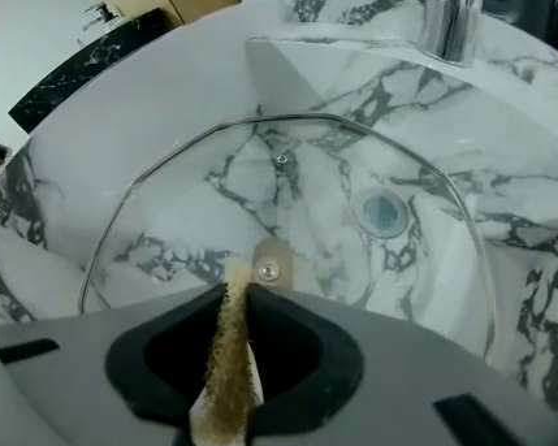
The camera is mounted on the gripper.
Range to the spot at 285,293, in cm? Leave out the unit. 10.0
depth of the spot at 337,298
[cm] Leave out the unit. 16.8
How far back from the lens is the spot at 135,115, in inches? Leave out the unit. 5.0
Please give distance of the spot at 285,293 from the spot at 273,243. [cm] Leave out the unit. 9.3
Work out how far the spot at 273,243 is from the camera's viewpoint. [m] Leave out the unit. 0.191
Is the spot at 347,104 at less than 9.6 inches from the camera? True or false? true
